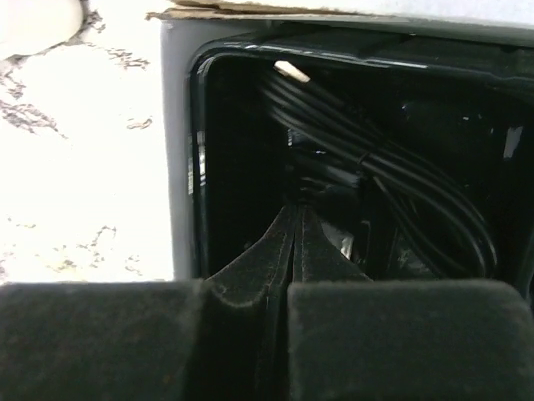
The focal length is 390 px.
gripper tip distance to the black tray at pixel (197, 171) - 4.1 cm
